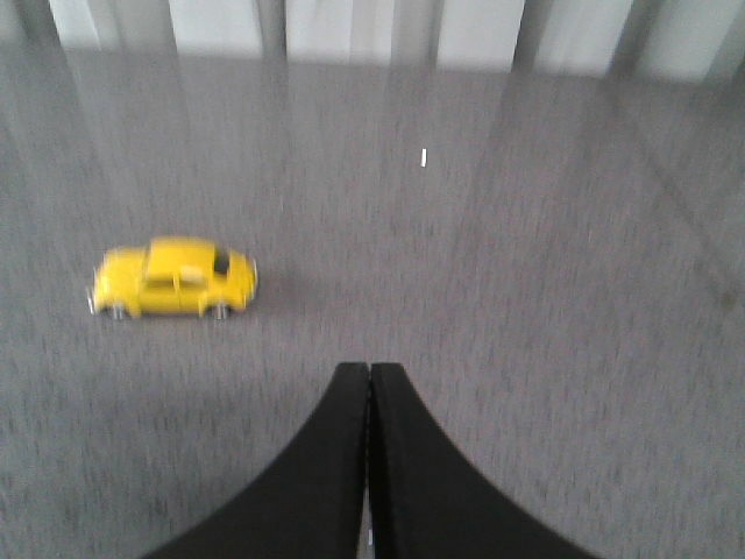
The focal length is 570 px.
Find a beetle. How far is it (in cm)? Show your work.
Pixel: (175, 281)
Edges: (95, 276), (257, 278)
Size in the image = sqrt((257 - 95)^2 + (278 - 276)^2) = 162 px
Physical size ≈ 11.0 cm
Depth = focal length * physical size / size in the image = 570 * 11.0 / 162 = 38.7 cm
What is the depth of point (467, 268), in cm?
46.1
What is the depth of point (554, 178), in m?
0.558
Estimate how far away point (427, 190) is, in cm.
52.6
